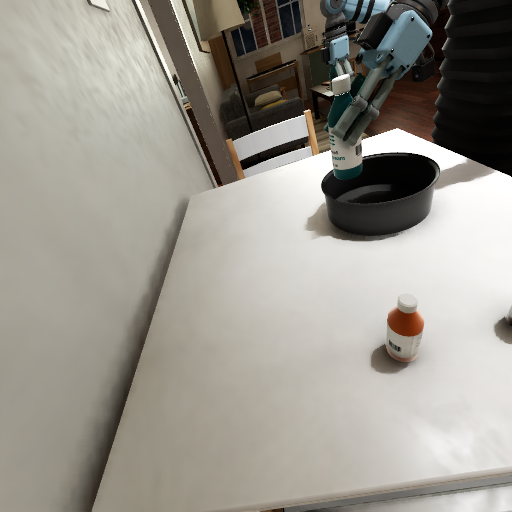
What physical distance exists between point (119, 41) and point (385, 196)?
90.2 cm

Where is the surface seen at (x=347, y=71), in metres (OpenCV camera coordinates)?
(0.282, -0.568, 0.769)

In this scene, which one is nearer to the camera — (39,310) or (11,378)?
(11,378)

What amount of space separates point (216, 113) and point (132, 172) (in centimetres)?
225.4

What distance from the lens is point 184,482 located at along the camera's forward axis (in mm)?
274

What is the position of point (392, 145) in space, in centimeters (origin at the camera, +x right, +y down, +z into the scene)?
(40.5, -32.8, 74.1)

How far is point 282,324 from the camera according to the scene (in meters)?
0.389

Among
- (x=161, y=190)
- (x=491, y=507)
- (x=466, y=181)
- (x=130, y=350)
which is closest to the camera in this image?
(x=491, y=507)

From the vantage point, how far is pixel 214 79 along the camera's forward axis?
128.48 inches

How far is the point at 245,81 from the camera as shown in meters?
5.039

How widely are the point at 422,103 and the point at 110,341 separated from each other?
13.396 feet

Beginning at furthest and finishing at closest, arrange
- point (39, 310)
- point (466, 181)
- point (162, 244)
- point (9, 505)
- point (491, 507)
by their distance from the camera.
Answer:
point (162, 244), point (466, 181), point (39, 310), point (9, 505), point (491, 507)

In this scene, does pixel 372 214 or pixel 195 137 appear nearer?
pixel 372 214

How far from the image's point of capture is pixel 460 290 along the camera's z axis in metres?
0.344

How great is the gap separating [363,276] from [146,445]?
1.274 ft

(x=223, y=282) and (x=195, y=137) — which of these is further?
(x=195, y=137)

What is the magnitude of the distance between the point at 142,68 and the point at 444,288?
1113mm

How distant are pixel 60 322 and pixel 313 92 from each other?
4.344 m

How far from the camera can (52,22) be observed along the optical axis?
488mm

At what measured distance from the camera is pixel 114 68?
2.243 feet

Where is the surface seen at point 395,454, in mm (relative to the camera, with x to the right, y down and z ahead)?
(135, 191, 241)

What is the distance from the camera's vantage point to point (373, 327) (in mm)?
342

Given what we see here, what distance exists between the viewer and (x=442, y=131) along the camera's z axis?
0.813 meters
